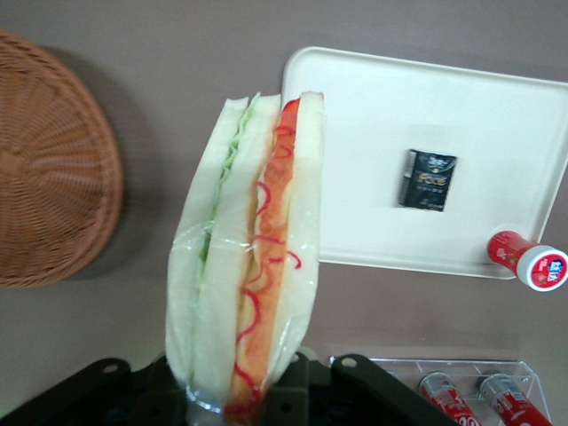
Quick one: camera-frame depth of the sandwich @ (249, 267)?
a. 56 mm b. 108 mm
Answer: b.
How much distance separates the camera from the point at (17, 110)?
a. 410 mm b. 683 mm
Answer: a.
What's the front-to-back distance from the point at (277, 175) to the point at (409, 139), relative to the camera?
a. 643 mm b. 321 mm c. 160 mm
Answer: b.
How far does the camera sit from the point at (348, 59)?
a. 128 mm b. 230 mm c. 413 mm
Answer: c.
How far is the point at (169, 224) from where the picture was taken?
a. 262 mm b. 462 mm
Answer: b.
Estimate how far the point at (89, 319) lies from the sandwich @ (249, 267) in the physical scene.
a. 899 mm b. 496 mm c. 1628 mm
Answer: b.
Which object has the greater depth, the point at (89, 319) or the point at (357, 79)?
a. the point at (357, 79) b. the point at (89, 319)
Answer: b.
